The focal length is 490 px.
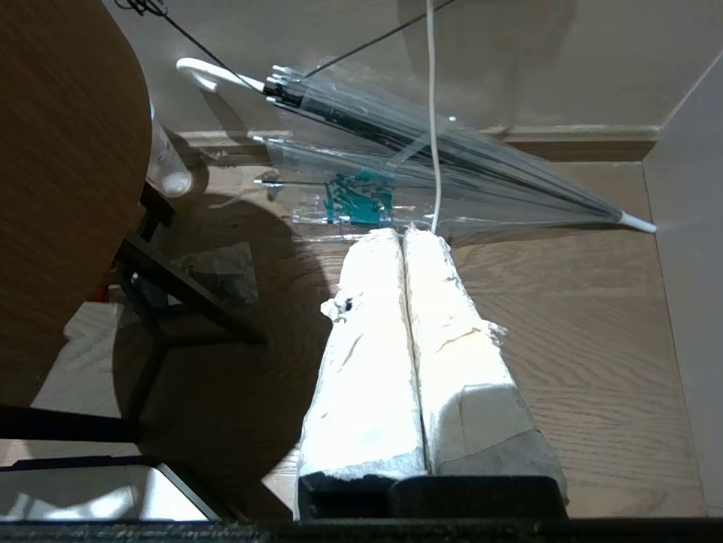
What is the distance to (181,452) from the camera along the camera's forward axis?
675mm

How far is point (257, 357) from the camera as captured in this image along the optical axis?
71.5 centimetres

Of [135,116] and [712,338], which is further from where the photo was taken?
[712,338]

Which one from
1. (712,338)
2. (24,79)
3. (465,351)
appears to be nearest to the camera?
(465,351)

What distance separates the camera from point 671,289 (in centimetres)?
70.0

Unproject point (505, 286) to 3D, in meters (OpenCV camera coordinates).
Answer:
(0.221, 0.023, 0.740)

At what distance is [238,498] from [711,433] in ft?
2.050

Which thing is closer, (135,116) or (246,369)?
(135,116)

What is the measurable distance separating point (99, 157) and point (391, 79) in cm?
45.7

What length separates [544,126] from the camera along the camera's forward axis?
747 millimetres

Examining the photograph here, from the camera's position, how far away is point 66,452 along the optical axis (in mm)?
659

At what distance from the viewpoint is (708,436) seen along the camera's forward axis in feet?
2.016

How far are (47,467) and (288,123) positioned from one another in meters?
0.486

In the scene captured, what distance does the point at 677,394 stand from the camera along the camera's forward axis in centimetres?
67.1

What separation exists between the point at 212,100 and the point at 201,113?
0.136 feet

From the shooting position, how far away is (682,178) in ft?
2.207

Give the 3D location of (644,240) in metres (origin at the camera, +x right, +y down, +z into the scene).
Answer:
(0.439, -0.048, 0.746)
